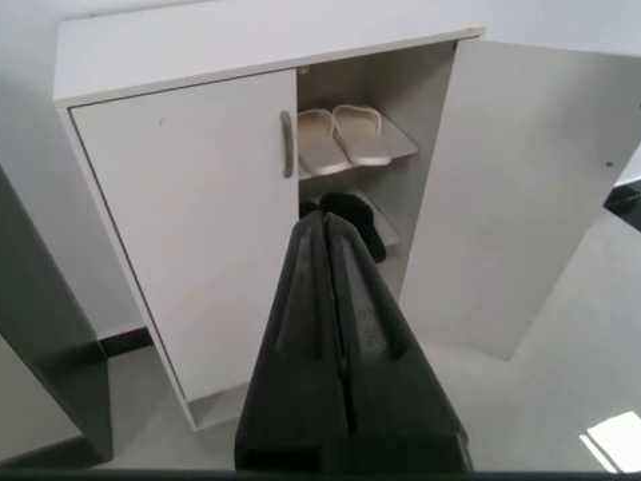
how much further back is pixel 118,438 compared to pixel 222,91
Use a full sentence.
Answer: The depth of pixel 118,438 minus the depth of pixel 222,91 comes out to 48.5 cm.
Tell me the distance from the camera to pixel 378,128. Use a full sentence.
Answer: The range from the camera to pixel 378,128 is 79.8 cm.
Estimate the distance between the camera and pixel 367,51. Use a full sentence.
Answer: In camera coordinates, pixel 367,51 has a depth of 53.9 cm.
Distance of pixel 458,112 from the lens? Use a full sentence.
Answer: From the viewpoint of this photo, pixel 458,112 is 66.3 cm away.
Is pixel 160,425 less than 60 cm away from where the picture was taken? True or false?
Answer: False
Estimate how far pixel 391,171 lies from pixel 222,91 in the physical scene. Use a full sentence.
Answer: The 3D distance between pixel 222,91 and pixel 391,171 comes to 46.1 cm.
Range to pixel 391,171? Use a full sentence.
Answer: Measured from the camera, pixel 391,171 is 88.5 cm away.
